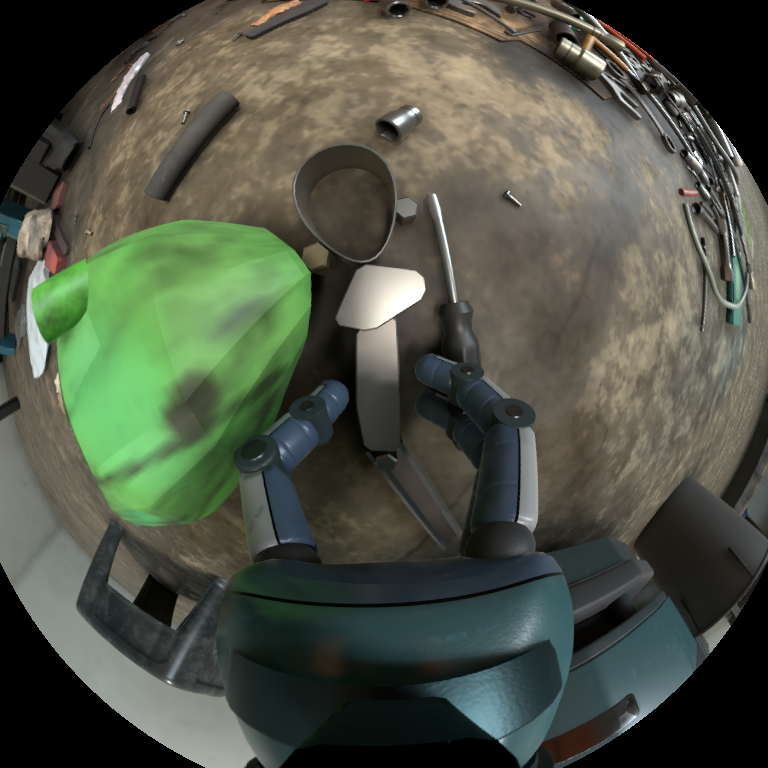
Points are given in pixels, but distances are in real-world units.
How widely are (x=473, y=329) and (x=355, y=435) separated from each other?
0.09 m

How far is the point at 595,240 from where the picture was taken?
0.11m

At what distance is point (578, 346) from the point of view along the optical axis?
0.13m

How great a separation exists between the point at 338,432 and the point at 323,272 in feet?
0.30

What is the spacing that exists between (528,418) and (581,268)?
12.6cm

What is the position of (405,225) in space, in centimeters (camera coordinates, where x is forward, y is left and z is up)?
(11.2, -1.1, 8.0)

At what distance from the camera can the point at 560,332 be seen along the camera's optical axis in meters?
0.13

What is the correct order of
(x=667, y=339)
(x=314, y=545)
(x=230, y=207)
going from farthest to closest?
(x=667, y=339) → (x=230, y=207) → (x=314, y=545)

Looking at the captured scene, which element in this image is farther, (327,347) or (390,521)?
(390,521)

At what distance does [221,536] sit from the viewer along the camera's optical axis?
0.19 meters

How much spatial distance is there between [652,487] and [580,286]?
0.35m

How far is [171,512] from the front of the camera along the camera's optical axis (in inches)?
2.80

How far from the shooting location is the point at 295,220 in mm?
109

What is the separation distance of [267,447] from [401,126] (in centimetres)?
15.5

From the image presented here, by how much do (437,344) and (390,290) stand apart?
0.150ft

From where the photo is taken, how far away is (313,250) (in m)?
0.09

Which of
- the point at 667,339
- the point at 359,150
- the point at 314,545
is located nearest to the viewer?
the point at 314,545

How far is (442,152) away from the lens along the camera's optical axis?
0.10 meters

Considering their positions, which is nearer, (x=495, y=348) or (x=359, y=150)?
(x=359, y=150)

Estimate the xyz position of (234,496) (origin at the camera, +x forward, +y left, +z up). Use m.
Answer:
(0.169, 0.122, -0.092)

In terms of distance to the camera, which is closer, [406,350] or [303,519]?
[303,519]

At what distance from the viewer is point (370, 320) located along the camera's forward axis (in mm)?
102

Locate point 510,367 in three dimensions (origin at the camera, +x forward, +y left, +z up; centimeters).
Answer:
(13.7, -7.4, 1.0)
